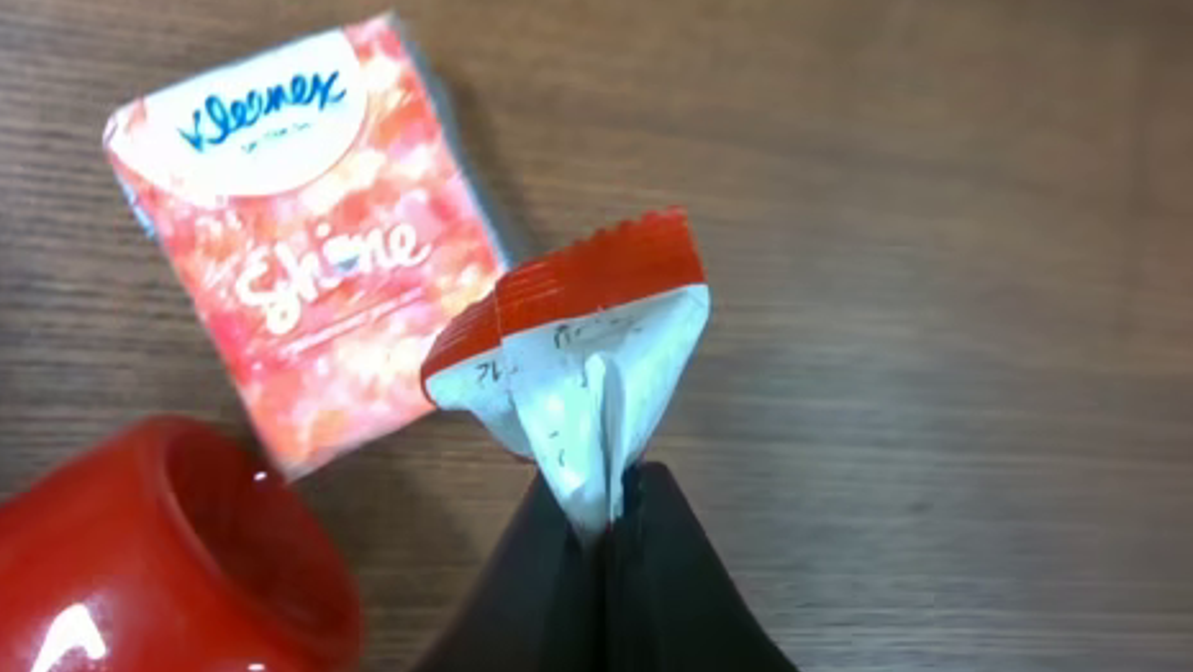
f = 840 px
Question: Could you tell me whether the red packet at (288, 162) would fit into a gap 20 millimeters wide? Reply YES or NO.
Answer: NO.

